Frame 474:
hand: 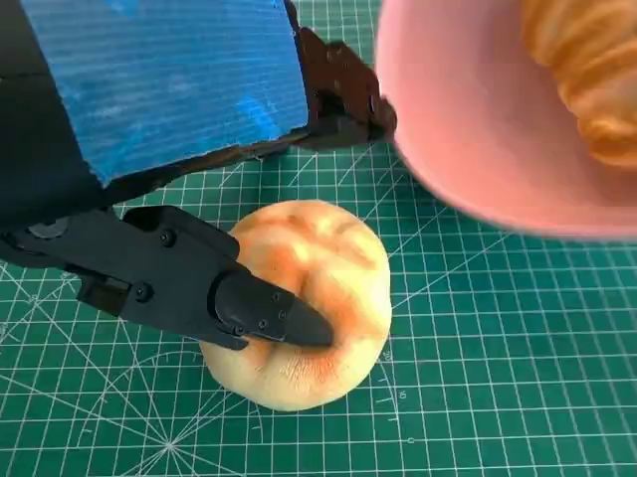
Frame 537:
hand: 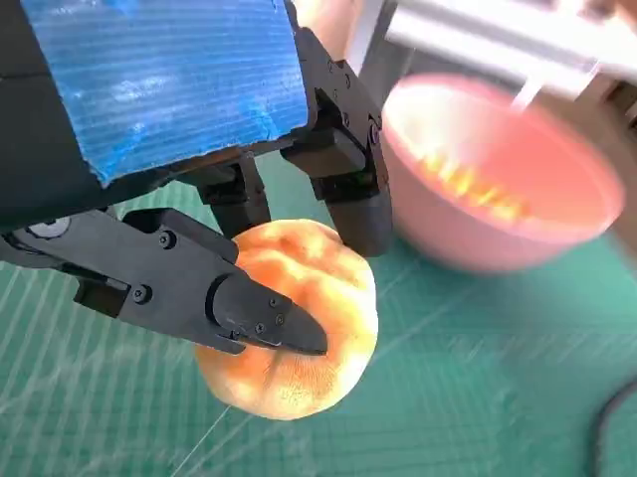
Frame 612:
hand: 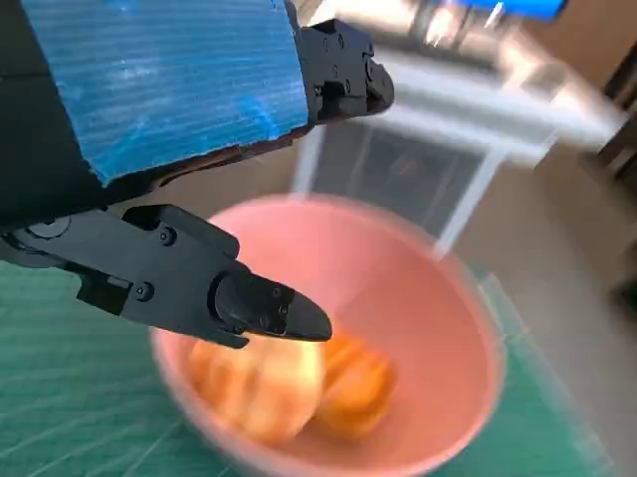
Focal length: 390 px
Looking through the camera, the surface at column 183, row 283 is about 8.8 cm away.
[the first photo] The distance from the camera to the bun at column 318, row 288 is 12.4 cm.
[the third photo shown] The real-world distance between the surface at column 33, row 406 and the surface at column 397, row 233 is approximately 27.9 cm.
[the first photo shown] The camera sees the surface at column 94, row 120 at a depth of 5.1 cm.
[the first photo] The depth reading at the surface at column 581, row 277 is 17.1 cm.
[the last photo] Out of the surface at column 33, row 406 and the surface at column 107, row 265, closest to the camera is the surface at column 107, row 265.
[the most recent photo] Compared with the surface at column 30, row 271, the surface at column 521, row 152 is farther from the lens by 60.8 cm.
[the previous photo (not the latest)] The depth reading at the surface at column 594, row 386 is 30.5 cm.
